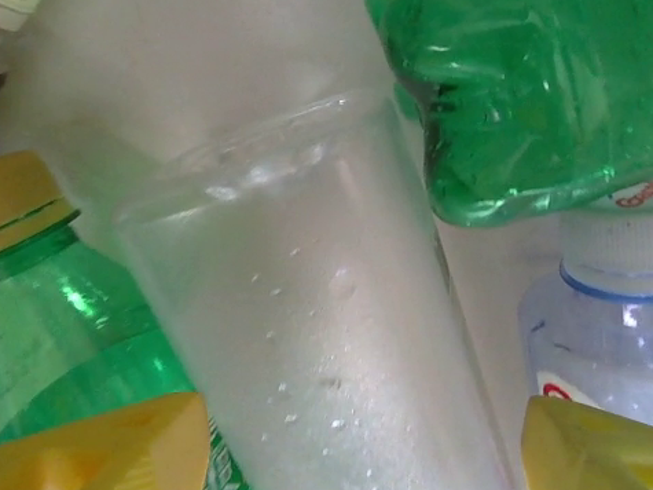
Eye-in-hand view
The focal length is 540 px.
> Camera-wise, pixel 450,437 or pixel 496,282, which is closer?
pixel 450,437
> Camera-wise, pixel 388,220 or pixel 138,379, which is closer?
pixel 388,220
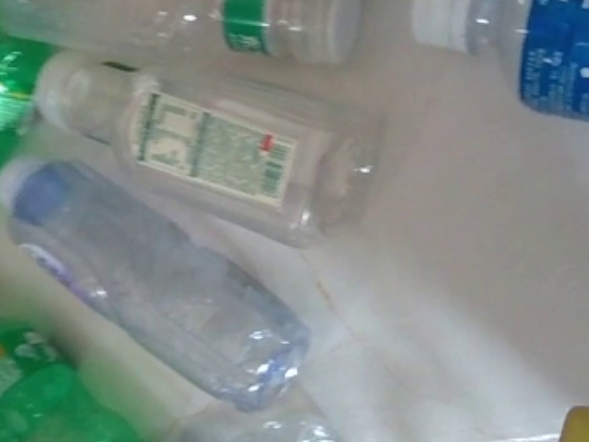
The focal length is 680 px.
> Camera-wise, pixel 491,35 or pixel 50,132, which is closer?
pixel 491,35
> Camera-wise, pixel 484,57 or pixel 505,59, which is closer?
pixel 505,59
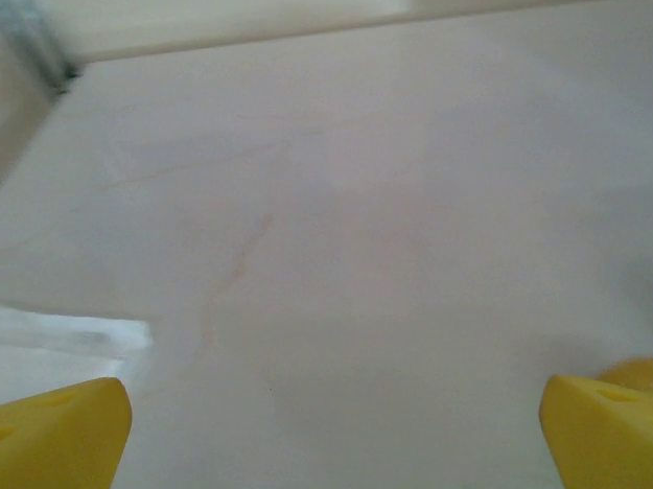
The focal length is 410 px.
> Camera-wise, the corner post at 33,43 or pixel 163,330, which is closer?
pixel 163,330
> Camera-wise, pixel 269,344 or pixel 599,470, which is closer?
pixel 599,470
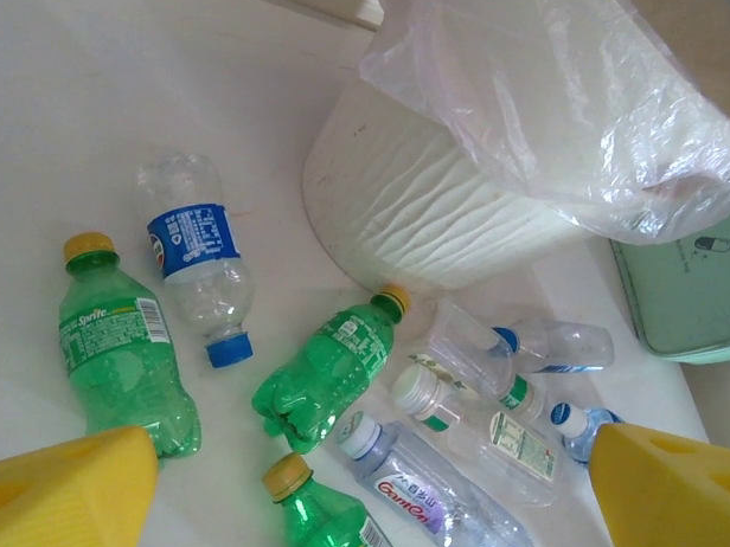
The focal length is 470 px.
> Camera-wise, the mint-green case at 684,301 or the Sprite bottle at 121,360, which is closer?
the Sprite bottle
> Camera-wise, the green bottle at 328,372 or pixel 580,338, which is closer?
the green bottle at 328,372
